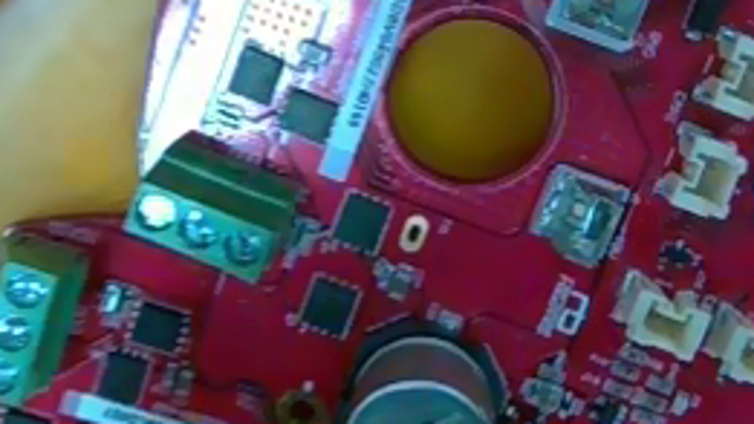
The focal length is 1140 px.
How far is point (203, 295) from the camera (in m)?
0.136
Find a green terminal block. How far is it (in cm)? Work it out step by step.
Position in the image: (195, 197)
Opposite edges: (147, 177), (285, 243)
Size in the image = sqrt((285 - 147)^2 + (243 - 177)^2) = 153 px
Physical size: about 1.7 cm
Distance = focal length * physical size / size in the image = 1140 * 1.7 / 153 = 12.7 cm
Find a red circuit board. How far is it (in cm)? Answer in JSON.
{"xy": [229, 359], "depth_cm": 13.7}
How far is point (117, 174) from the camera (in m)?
0.137
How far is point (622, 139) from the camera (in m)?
0.128
